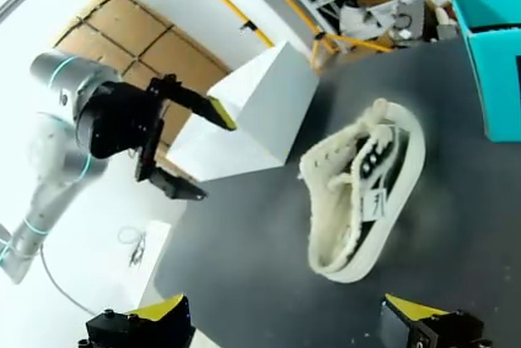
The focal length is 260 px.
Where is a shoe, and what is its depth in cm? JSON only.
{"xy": [360, 175], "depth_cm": 26.2}
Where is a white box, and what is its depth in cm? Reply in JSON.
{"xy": [267, 95], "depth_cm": 49.2}
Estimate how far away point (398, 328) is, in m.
0.09
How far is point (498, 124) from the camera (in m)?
0.23
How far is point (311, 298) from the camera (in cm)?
33.1
